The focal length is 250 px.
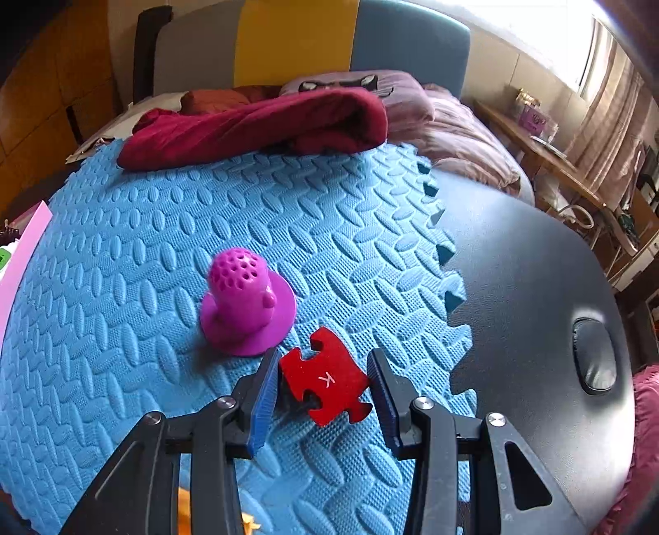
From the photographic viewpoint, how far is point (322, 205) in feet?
0.65

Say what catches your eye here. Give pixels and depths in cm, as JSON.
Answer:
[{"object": "blue foam mat", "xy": [123, 230], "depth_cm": 16.9}, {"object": "magenta strainer", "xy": [245, 302], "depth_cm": 11.0}]

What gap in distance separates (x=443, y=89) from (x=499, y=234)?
65.5 centimetres

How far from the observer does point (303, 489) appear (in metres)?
0.09

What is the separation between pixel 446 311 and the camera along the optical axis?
15.8 centimetres

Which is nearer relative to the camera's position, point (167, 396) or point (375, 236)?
point (167, 396)

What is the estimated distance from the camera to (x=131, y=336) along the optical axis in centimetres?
12.4

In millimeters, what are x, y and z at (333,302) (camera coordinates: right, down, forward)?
(5, 9, 153)

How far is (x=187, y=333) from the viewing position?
5.17 inches

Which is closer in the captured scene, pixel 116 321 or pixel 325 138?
pixel 116 321

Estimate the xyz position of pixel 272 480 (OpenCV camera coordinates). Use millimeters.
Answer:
(-25, 94, 96)

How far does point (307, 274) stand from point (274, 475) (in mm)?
120

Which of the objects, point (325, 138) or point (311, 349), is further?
point (325, 138)

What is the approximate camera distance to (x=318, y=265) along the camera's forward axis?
6.52 inches

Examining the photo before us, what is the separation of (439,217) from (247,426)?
9.06 inches

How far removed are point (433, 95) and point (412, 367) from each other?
67.0 cm

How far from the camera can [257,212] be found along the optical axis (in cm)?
18.8

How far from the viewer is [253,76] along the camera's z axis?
0.58m
